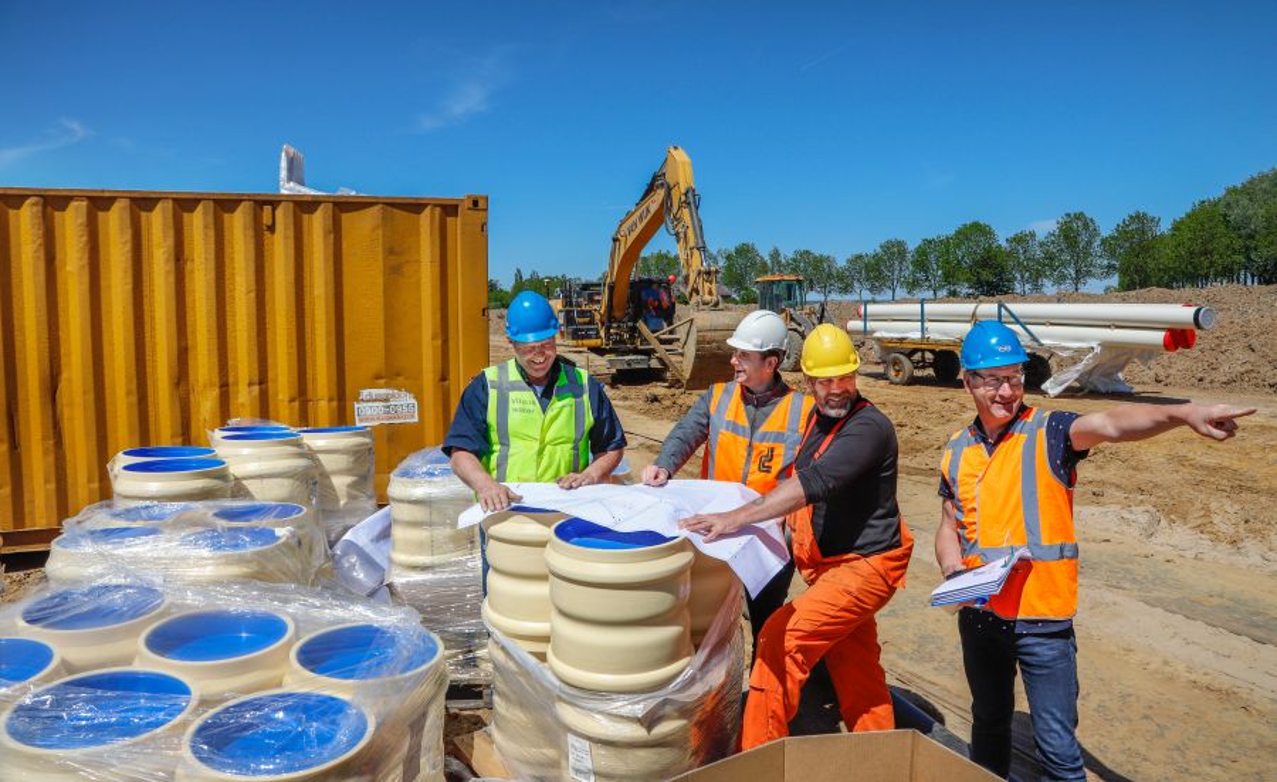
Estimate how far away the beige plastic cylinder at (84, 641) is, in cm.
207.2
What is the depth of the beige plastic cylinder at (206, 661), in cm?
196.9
